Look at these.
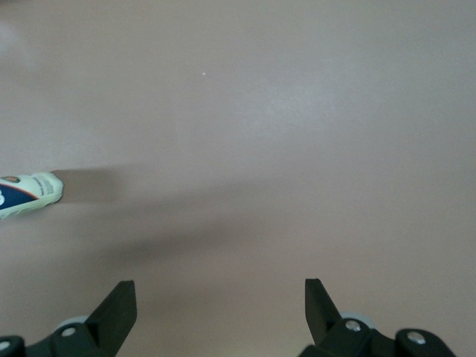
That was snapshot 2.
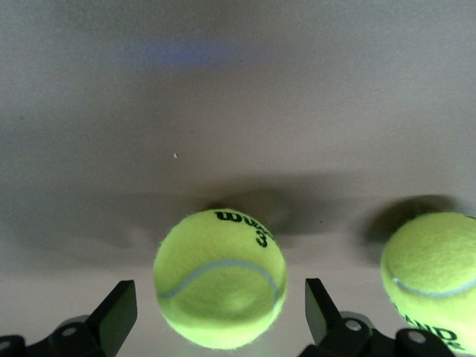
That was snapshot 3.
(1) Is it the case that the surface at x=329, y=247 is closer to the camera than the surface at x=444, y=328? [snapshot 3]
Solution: No.
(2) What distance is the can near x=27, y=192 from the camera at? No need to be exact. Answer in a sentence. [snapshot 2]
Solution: Relative to the camera, the can near x=27, y=192 sits at a depth of 21 in.
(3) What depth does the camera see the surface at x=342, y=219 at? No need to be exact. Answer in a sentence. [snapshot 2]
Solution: By my estimate, the surface at x=342, y=219 is 24 in from the camera.
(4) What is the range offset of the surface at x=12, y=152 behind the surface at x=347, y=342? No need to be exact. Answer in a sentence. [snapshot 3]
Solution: The camera's distance to the surface at x=12, y=152 is greater than its distance to the surface at x=347, y=342 by 2 in.
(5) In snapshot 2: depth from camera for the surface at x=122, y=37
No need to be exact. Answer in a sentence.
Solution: The z-distance from the camera to the surface at x=122, y=37 is 23 in.
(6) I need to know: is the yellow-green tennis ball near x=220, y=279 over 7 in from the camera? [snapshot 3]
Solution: No.
